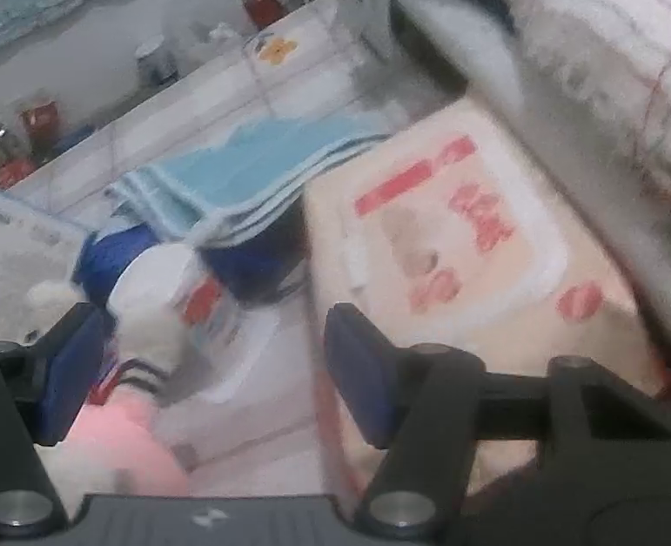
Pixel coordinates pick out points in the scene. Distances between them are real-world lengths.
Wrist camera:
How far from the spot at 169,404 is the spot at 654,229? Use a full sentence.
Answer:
A string stretched from the spot at 654,229 to the spot at 169,404 would measure 0.250 m.
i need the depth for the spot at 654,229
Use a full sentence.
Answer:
Along the camera's viewing axis, the spot at 654,229 is 0.196 m out.
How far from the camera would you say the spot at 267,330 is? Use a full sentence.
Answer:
Seen from the camera, the spot at 267,330 lies at a depth of 0.344 m.
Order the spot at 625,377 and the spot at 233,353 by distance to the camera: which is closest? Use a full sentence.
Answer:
In the depth comparison of the spot at 625,377 and the spot at 233,353, the closer one is the spot at 625,377.
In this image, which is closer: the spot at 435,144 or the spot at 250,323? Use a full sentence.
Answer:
Comparing the spot at 435,144 with the spot at 250,323, the nearer to the camera is the spot at 435,144.
